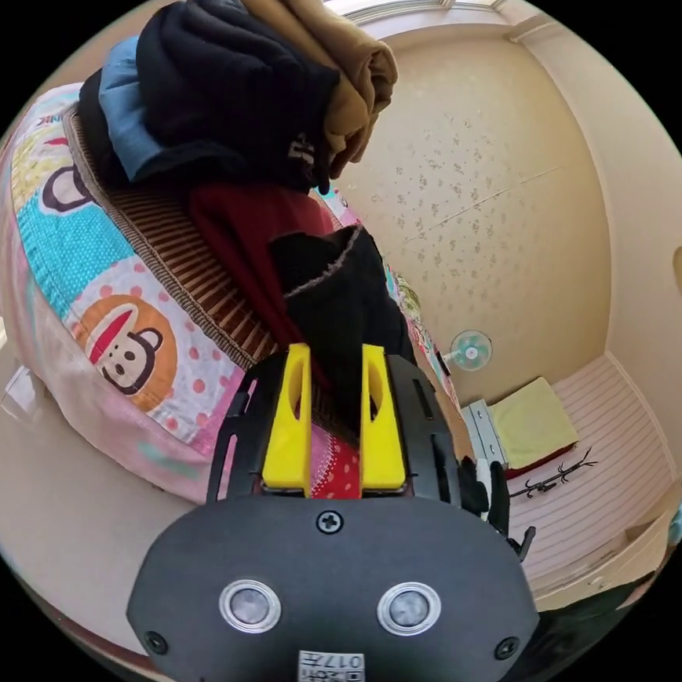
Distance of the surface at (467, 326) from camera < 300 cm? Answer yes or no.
yes
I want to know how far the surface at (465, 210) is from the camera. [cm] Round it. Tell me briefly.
From where the picture was taken, the surface at (465, 210) is about 156 cm away.
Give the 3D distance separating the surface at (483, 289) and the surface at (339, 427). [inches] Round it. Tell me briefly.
From the surface at (483, 289) to the surface at (339, 427) it is 90 in.
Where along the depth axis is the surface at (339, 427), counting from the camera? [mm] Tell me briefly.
The camera is separated from the surface at (339, 427) by 259 mm.
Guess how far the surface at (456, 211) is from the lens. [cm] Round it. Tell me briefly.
The estimated depth of the surface at (456, 211) from the camera is 158 cm.
